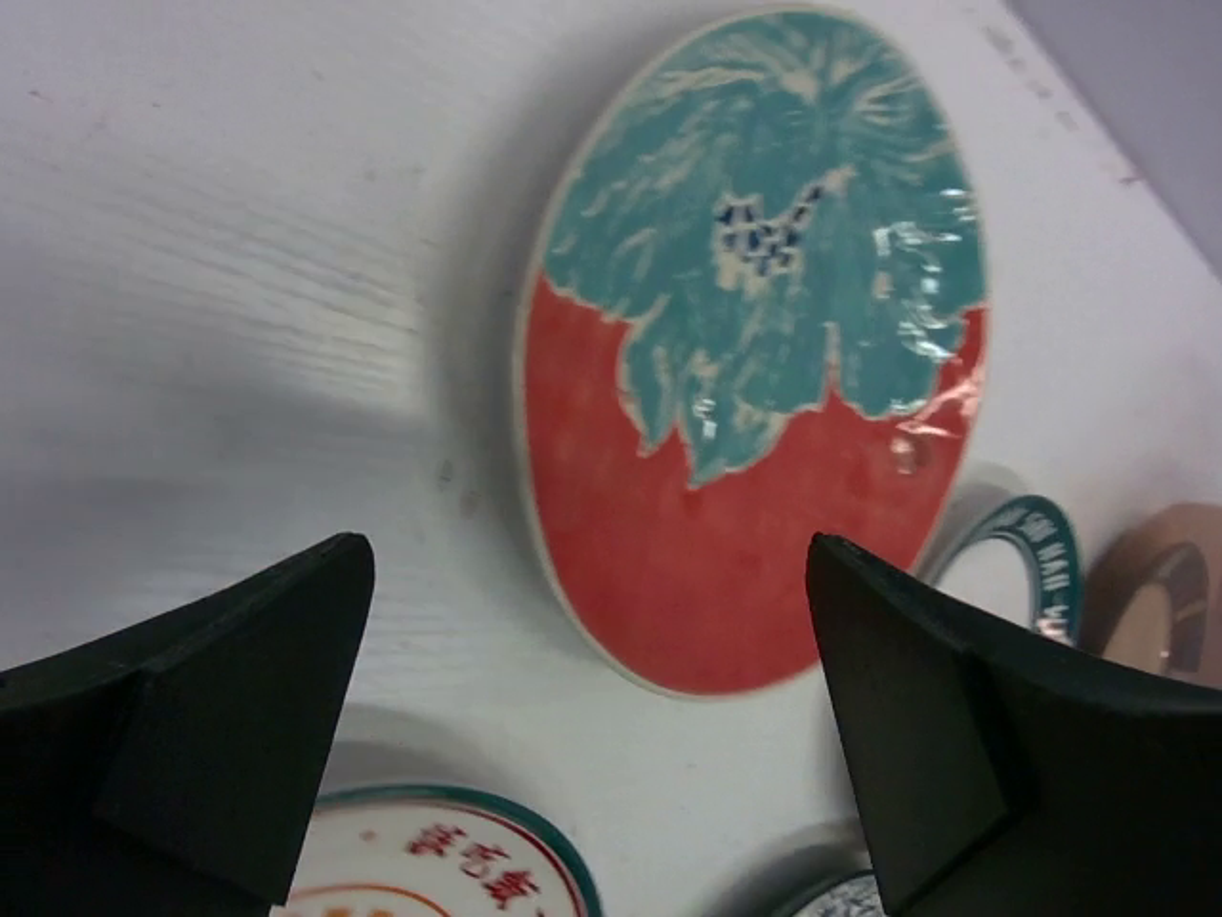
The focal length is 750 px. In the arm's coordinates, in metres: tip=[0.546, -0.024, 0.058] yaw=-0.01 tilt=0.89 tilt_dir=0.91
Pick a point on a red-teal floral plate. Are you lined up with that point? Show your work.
Red-teal floral plate: pixel (755, 344)
Going straight down, the gripper lands at: (477, 499)
Offset right in the image ≈ 0.088 m
Offset up in the image ≈ 0.035 m
Image right, in the arm's axes = (cos(yaw), sin(yaw)) = (cos(-0.01), sin(-0.01)) = (1.000, -0.010)
Image up, in the arm's axes = (-sin(yaw), cos(yaw)) = (0.010, 1.000)
Move = offset right × image right + offset up × image up = 0.088 × (1.000, -0.010) + 0.035 × (0.010, 1.000) = (0.088, 0.034) m
Target = tip + move = (0.546, -0.024) + (0.088, 0.034) = (0.634, 0.010) m
Distance to move = √(0.088² + 0.034²) = 0.094 m
Lined up (within 0.02 m)? 0.094 ≥ 0.02, so no
